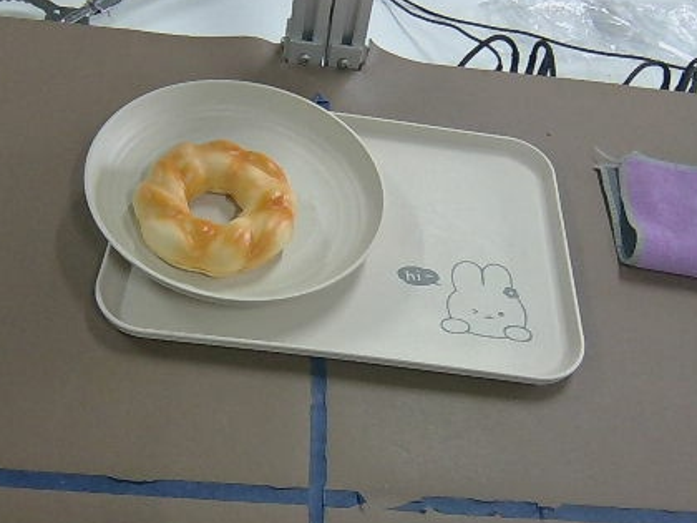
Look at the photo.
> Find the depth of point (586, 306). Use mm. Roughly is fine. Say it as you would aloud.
Five hundred thirty-one millimetres.
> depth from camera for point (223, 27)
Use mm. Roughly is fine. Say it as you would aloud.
Eight hundred fifty-two millimetres.
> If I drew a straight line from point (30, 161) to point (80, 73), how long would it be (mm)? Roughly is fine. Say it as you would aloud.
One hundred three millimetres.
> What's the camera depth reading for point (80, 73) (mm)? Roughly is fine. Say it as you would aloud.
Six hundred five millimetres.
